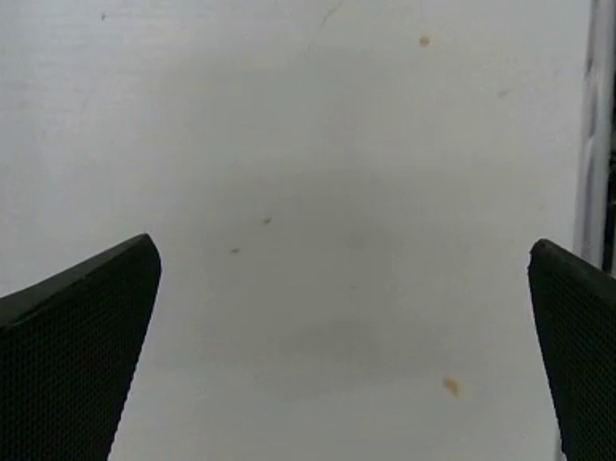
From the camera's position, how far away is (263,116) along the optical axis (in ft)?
1.02

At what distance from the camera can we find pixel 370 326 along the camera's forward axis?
0.35m

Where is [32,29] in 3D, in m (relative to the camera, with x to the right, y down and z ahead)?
(-0.124, -0.091, 0.287)

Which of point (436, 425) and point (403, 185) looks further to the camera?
point (436, 425)

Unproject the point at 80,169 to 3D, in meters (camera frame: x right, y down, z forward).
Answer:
(-0.108, -0.030, 0.307)

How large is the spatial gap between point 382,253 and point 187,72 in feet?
0.45

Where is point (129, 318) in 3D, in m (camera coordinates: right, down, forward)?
(-0.037, 0.018, 0.137)

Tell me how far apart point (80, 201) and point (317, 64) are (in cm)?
13.3

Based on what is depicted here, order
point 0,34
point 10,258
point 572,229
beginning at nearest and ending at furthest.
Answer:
point 0,34, point 10,258, point 572,229

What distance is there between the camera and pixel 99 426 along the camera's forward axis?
123 mm

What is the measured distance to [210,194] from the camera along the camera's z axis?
0.32 m

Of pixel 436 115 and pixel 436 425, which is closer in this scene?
pixel 436 115

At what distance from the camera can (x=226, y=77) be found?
30.3cm

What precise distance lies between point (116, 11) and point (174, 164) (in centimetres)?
7.5

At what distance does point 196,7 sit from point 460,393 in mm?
258

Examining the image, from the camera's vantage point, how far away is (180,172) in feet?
1.03

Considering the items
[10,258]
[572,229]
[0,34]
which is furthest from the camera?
[572,229]

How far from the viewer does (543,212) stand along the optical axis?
34.2 cm

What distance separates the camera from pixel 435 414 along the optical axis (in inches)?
14.53

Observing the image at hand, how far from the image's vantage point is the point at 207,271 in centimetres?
32.9

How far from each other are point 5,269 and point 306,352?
0.510 feet

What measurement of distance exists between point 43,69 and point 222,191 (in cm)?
9.9

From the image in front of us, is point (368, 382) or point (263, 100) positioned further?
point (368, 382)
